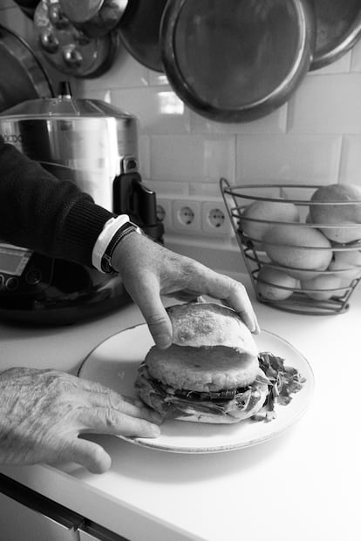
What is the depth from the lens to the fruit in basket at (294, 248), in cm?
70.2
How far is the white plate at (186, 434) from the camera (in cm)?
50.6
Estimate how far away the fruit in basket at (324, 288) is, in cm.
73.3
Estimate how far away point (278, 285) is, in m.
0.76
